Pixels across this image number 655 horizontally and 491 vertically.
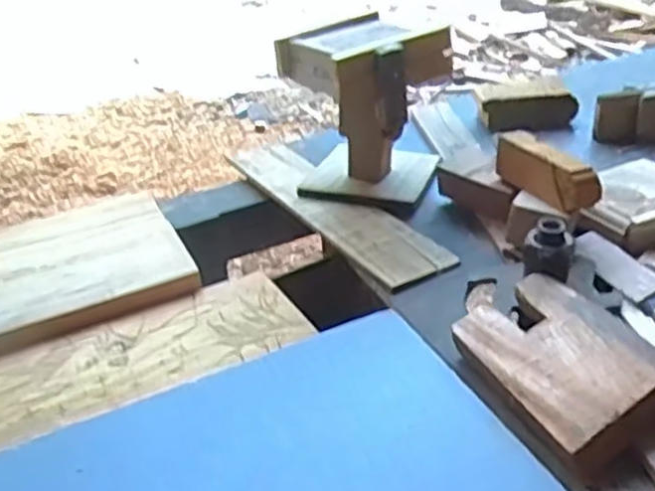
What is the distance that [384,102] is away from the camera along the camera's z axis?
2.158ft

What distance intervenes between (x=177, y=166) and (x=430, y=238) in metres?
1.64

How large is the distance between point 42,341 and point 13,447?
0.363 feet

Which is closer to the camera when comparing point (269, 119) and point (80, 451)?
point (80, 451)

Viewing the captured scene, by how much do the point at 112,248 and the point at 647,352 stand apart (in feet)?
1.44

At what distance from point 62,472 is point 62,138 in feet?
6.44

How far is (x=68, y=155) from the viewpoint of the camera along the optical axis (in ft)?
7.13

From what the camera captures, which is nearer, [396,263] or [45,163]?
[396,263]

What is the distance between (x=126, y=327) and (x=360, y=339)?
0.19 m

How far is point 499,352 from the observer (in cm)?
50.9

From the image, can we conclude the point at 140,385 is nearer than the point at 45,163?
Yes

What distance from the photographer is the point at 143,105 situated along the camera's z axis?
2.59m

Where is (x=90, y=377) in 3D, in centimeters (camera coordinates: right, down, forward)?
(-17.8, 9.9, 55.0)

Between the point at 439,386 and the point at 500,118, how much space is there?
452 millimetres

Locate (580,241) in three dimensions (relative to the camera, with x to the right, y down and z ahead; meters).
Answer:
(0.218, -0.004, 0.647)

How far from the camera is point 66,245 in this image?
66.1 centimetres

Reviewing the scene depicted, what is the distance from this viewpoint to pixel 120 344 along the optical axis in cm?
58.1

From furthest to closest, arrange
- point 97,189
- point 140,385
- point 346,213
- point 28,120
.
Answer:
point 28,120
point 97,189
point 346,213
point 140,385

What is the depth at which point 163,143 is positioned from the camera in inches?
92.24

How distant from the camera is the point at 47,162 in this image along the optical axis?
84.53 inches

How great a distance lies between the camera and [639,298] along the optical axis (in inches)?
22.72

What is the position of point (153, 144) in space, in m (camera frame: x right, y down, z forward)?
(-0.554, -0.321, 2.336)

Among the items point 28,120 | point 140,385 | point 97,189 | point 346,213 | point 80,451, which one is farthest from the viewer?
point 28,120
